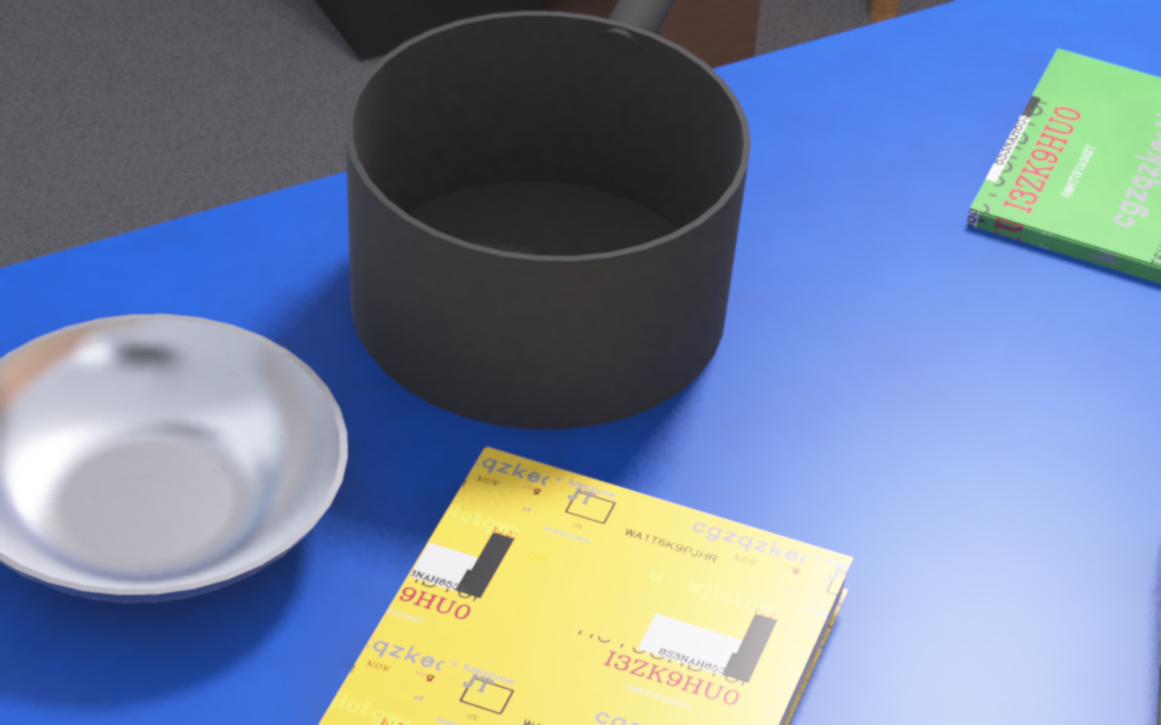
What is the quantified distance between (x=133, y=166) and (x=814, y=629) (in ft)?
5.829

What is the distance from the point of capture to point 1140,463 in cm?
130.3

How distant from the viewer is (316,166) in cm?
288.9

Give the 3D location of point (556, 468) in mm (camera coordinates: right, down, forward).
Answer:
(-10, 43, 1254)

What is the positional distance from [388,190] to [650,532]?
0.759 feet

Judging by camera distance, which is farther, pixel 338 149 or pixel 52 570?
pixel 338 149

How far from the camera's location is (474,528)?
1.227 m

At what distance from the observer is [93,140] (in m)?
2.901

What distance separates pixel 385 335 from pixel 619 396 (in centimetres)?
10.2

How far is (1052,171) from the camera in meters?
1.433

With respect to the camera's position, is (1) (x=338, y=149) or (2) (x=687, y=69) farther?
(1) (x=338, y=149)

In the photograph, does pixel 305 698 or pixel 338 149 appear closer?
pixel 305 698

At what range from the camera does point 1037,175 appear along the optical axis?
143.0 centimetres

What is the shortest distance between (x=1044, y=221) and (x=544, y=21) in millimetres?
246

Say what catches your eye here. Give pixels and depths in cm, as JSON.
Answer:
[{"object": "pot", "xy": [544, 181], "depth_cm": 141.6}]

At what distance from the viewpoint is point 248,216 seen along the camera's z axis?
1.393m

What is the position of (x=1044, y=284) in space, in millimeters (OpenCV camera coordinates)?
(208, -35, 1387)

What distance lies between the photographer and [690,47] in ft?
9.473
